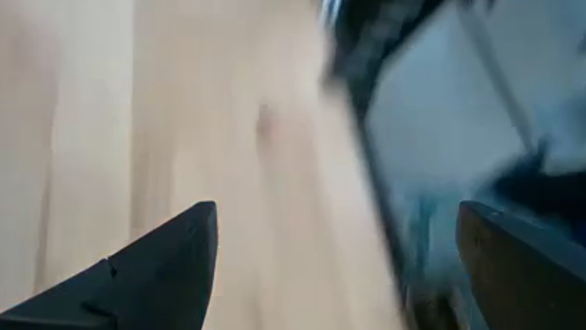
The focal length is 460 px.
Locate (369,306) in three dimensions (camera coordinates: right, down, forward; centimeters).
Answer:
(5.3, 9.8, 32.2)

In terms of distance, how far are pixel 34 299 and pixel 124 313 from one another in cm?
1.3

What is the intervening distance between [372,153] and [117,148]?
0.693 feet

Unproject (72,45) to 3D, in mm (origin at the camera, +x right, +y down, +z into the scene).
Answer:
(-157, -85, 319)

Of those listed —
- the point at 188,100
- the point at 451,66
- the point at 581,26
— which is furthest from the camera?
the point at 581,26

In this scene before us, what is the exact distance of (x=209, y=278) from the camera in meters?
0.100

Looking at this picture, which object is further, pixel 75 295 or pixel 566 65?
pixel 566 65

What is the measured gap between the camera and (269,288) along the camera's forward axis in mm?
295

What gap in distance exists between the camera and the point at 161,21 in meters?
0.366

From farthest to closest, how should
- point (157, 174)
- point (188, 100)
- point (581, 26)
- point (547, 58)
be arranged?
point (581, 26) → point (547, 58) → point (188, 100) → point (157, 174)

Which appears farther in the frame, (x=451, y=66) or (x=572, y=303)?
(x=451, y=66)

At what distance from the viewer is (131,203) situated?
282 mm

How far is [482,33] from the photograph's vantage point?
8.179 feet

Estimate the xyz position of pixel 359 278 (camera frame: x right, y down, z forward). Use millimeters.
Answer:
(47, 80, 329)

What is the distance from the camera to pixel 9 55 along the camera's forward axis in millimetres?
293

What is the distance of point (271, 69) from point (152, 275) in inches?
13.37

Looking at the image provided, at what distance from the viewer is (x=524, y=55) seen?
8.452ft

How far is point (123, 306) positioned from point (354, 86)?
0.380 m

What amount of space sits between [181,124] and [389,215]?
179 mm

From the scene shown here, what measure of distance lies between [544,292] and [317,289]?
24.3 centimetres

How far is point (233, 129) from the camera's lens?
0.344 meters

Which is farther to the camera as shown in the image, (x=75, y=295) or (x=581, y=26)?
(x=581, y=26)

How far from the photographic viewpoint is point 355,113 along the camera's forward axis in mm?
417
